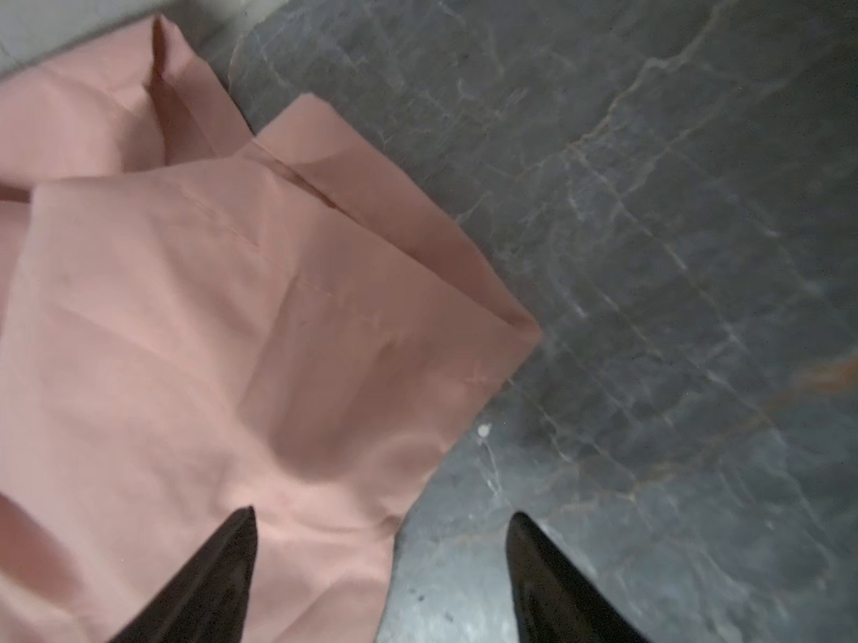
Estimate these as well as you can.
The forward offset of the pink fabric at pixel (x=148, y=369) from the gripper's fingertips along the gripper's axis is 2.6 cm.
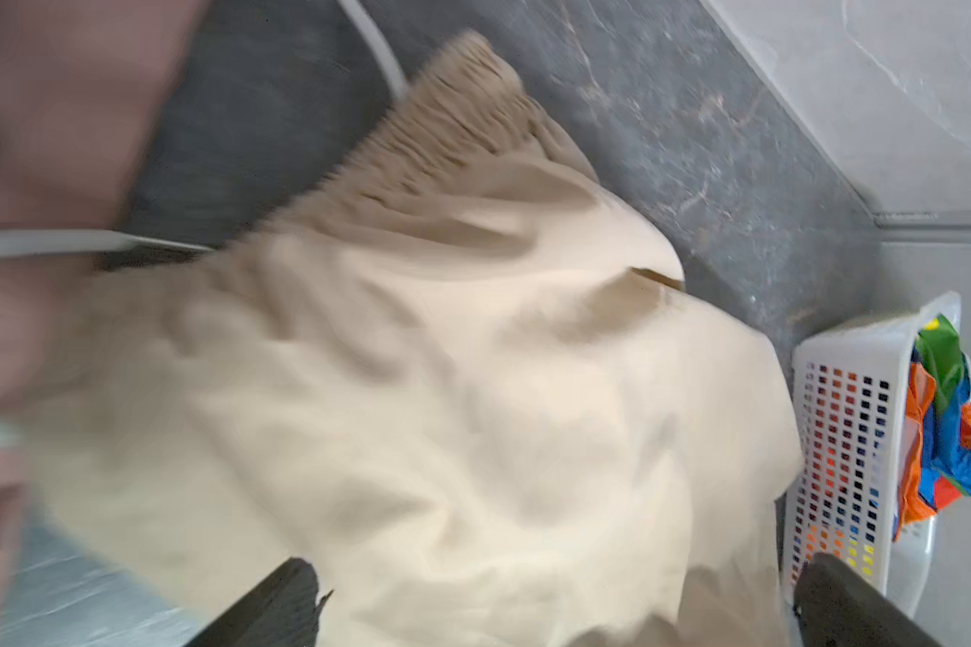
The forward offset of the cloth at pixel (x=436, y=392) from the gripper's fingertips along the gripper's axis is 8.7 cm.
